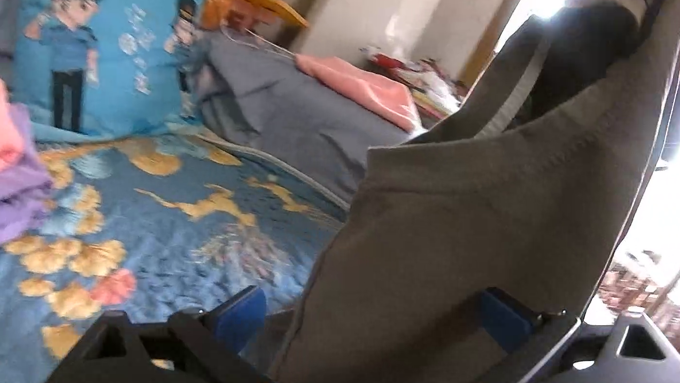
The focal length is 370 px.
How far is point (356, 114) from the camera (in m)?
0.667
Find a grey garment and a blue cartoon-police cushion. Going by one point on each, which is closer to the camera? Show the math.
Grey garment: at (260, 102), depth ≈ 67.0 cm
Blue cartoon-police cushion: at (109, 36), depth ≈ 39.9 cm
Compare the depths: 39.9 < 67.0
Closer: blue cartoon-police cushion
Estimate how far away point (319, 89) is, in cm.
68.7
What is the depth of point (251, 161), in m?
0.663
